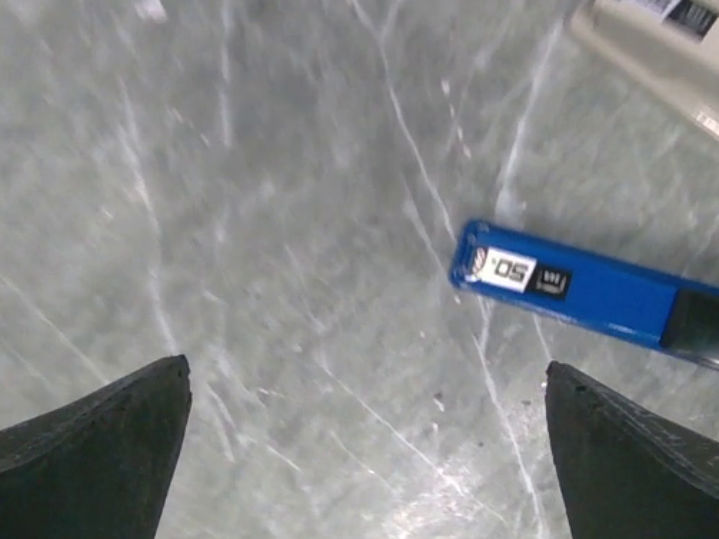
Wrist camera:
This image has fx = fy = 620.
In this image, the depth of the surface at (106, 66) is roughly 0.289 m.
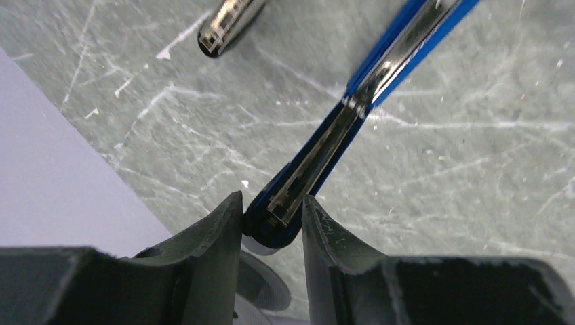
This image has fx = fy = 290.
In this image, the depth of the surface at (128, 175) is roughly 0.505 m.
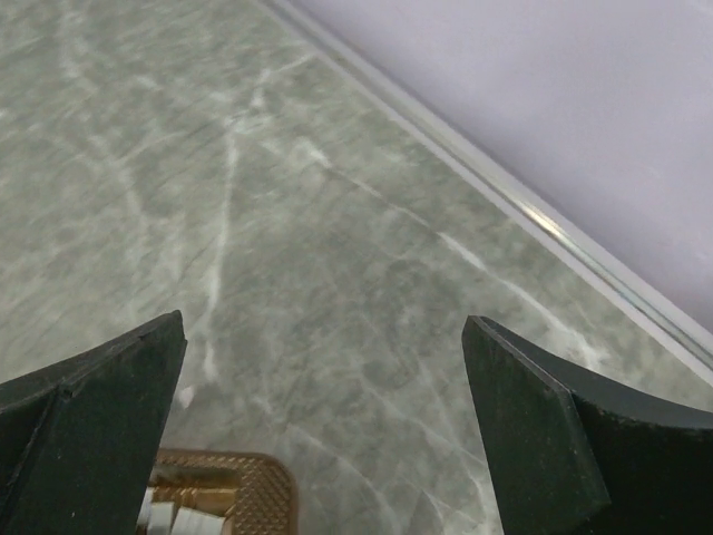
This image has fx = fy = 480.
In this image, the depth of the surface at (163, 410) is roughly 0.131 m.
